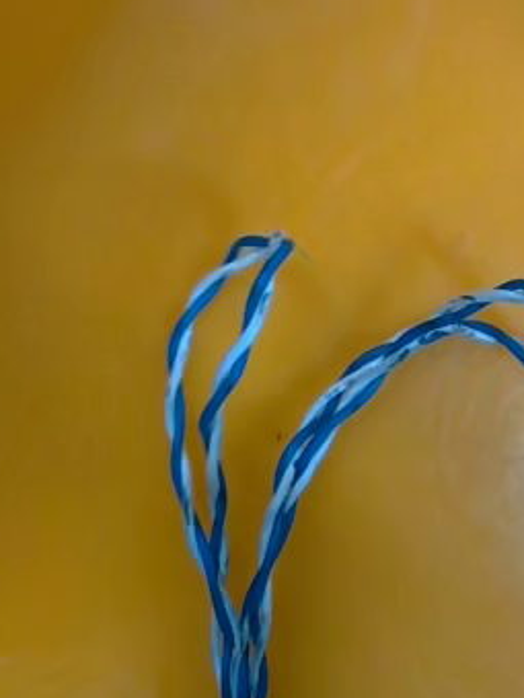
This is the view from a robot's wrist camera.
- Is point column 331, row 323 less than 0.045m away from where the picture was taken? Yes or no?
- no
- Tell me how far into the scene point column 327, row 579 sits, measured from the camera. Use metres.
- about 0.10m
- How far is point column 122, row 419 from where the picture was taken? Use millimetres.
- about 94mm
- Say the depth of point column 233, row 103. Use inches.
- about 3in
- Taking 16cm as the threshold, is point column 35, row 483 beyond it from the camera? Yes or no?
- no
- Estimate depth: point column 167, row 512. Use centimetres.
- about 10cm
